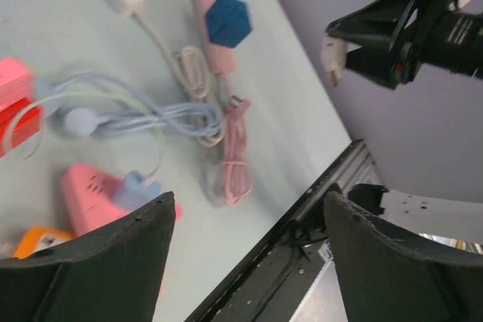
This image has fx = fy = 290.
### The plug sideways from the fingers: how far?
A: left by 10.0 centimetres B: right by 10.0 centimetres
B: right by 10.0 centimetres

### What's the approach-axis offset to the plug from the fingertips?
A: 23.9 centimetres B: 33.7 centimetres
A: 23.9 centimetres

